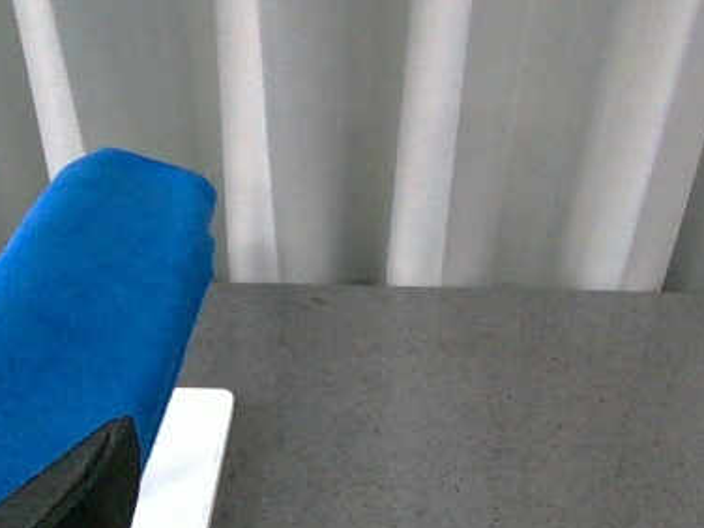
The segment joining the surface at (631, 30) and the surface at (390, 394) has a length of 330mm.
In the real scene, the surface at (203, 354) and the surface at (542, 236) are separated by 320mm, point to point.
The straight-line distance between the surface at (8, 330) and the surface at (532, 472) is 321mm.
Of the two, the surface at (8, 330) and the surface at (631, 30), the farther is the surface at (631, 30).
The surface at (390, 394) lies at roughly 533mm from the camera.
The surface at (242, 401) appears at a camera distance of 523mm.
Seen from the camera, the surface at (542, 236) lies at a depth of 679mm.
In this image, the depth of the surface at (203, 354) is roughly 573mm.
